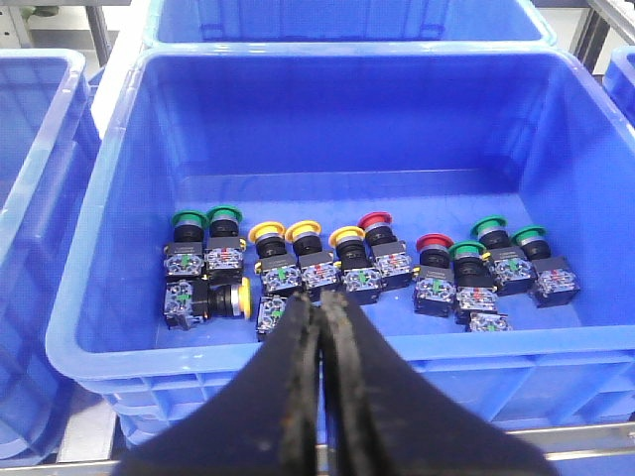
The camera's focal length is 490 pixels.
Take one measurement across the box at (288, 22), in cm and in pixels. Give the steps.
True size ≈ 42.0 cm
Opposite edges: (147, 23), (545, 22)
Size in the image = sqrt((545 - 147)^2 + (23 - 22)^2) = 398 px
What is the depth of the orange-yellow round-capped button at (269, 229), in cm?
49.0
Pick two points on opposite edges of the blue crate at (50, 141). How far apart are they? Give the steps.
True size ≈ 34.4 cm
Opposite edges: (49, 50), (49, 452)
Size in the image = 452 - 50 = 402 px
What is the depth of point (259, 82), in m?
0.485
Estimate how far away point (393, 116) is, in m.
0.530
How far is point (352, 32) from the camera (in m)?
0.794
